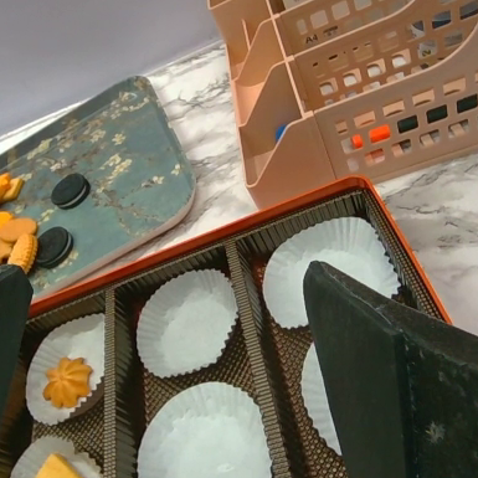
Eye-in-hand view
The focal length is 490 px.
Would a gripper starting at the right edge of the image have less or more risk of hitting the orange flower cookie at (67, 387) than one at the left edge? less
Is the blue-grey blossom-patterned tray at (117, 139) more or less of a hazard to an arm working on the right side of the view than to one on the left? less
